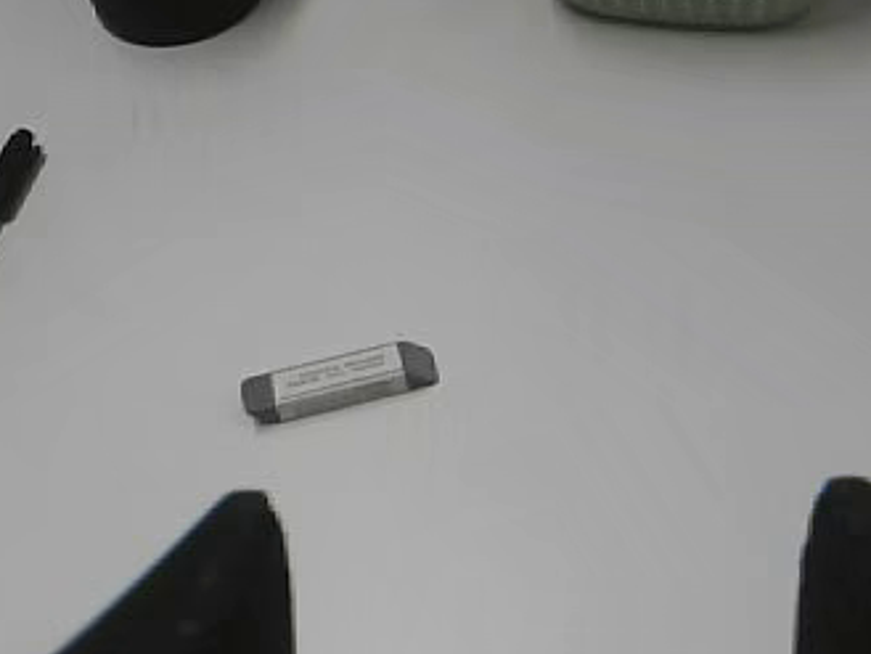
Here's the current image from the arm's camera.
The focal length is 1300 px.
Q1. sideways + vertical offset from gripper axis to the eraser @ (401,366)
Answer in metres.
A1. Move 0.045 metres to the left and 0.122 metres down.

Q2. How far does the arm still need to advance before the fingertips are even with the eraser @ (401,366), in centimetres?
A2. Approximately 29.0 centimetres.

